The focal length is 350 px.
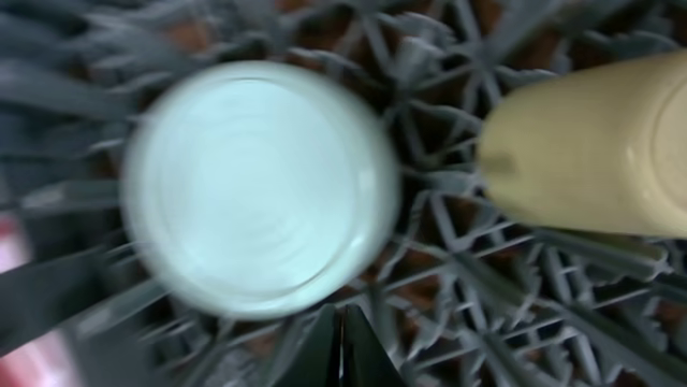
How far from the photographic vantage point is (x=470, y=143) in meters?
0.200

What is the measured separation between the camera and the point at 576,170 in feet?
0.390

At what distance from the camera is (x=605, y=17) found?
0.194 meters

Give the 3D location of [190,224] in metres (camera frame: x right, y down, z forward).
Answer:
(-0.058, 0.012, 0.135)

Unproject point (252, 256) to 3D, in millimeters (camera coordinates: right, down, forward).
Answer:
(-34, 25, 134)

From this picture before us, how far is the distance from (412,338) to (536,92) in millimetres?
153

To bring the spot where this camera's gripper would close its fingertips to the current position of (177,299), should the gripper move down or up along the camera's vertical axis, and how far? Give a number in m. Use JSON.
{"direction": "down", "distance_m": 0.031}

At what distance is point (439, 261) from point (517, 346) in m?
0.069

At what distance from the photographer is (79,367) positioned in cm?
17.6

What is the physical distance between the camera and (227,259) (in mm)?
135

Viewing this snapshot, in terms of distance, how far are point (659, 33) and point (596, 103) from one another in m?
0.136

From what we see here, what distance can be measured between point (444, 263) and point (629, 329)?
114mm

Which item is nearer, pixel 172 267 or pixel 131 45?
pixel 172 267

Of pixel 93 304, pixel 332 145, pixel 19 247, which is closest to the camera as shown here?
pixel 332 145

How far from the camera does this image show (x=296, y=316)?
21.3 centimetres

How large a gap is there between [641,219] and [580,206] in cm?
1.9

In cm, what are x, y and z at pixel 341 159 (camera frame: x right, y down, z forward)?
(0.1, -1.2, 13.0)

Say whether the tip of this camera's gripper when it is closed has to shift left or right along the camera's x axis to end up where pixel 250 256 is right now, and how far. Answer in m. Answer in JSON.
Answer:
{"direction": "left", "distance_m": 0.034}

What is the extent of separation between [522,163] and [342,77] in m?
0.112

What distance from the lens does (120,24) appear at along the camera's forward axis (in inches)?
8.22

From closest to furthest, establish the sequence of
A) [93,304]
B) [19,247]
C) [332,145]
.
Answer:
[332,145]
[19,247]
[93,304]

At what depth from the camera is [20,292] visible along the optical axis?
0.538ft

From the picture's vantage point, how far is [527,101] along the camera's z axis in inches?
5.99

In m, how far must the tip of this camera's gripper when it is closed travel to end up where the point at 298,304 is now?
0.046

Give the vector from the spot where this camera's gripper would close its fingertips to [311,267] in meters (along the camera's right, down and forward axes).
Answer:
(-0.011, -0.006, 0.039)

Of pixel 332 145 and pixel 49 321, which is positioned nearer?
pixel 332 145

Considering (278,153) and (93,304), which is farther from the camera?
(93,304)
